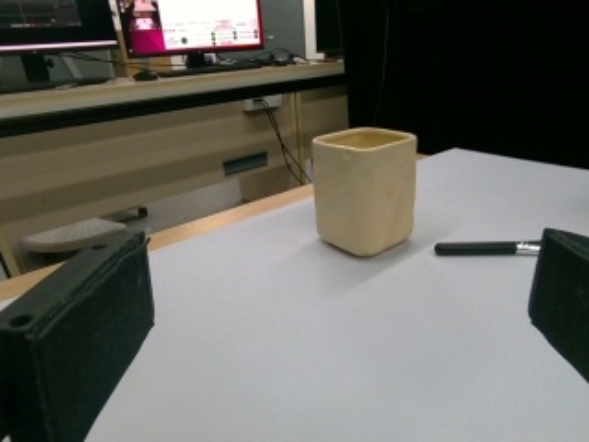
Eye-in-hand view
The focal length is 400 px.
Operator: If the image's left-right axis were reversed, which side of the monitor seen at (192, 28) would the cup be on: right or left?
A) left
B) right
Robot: A
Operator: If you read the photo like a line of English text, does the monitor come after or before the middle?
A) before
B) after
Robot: A
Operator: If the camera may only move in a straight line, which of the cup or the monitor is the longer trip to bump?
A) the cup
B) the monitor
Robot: B
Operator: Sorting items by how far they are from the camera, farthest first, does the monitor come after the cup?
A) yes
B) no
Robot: B
